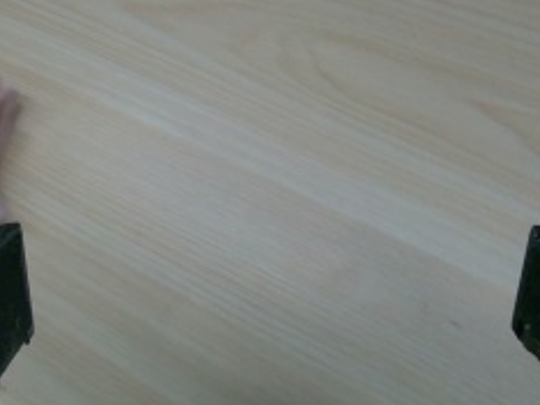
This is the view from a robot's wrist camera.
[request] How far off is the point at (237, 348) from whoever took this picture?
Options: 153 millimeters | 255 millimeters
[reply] 153 millimeters
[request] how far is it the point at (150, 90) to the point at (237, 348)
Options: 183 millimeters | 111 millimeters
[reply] 111 millimeters
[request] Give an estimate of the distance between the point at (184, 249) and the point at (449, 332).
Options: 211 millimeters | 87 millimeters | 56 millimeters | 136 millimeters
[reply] 87 millimeters
